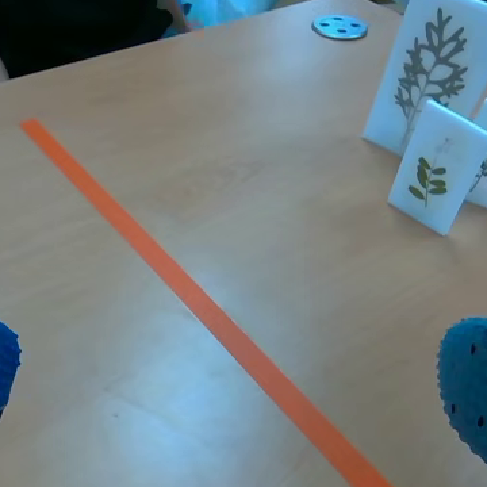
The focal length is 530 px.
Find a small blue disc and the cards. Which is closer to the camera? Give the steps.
Small blue disc: at (341, 27), depth ≈ 73.7 cm
Cards: at (438, 172), depth ≈ 44.2 cm
Compare the depths: 44.2 < 73.7
Closer to the camera: cards
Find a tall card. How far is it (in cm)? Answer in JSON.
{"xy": [440, 64], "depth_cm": 47.3}
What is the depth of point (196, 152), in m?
0.53
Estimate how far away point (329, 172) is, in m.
0.52
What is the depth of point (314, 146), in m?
0.55
